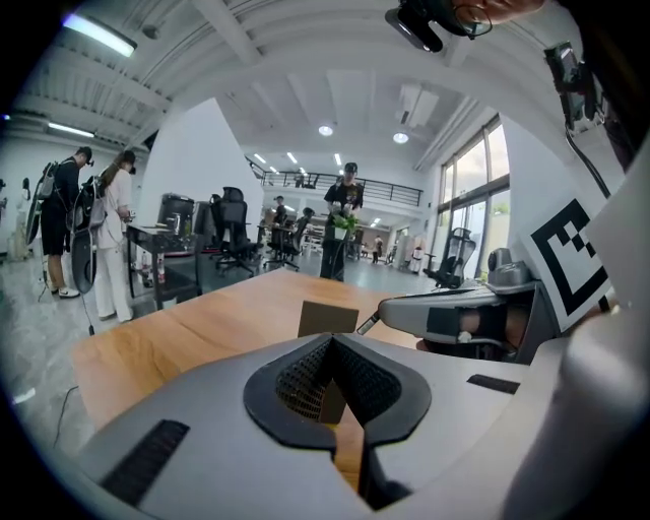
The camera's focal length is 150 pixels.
At which pixel can you see the brown box, and how far away, in m?
<328, 317>, 0.21 meters
